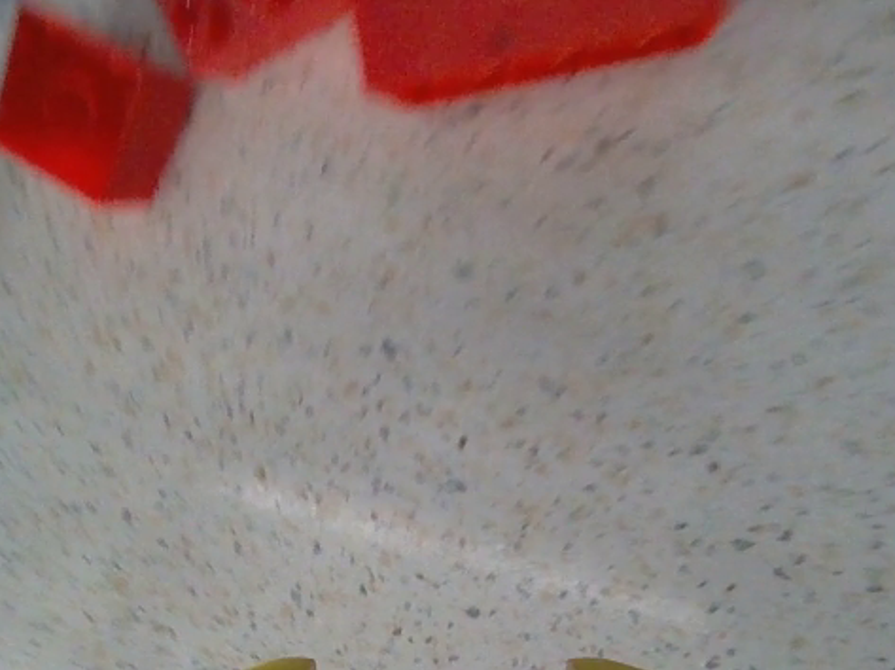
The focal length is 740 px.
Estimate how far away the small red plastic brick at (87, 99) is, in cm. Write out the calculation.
Physical span ≈ 3.1 cm
Edge pixels: (54, 176), (112, 45)
Apparent span = √((112 - 54)² + (176 - 45)²) = 143 px
Depth = focal length · physical span / apparent span = 740 · 3.1 / 143 = 16.0 cm
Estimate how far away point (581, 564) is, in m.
0.19
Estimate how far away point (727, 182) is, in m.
0.15
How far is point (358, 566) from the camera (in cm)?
20.4
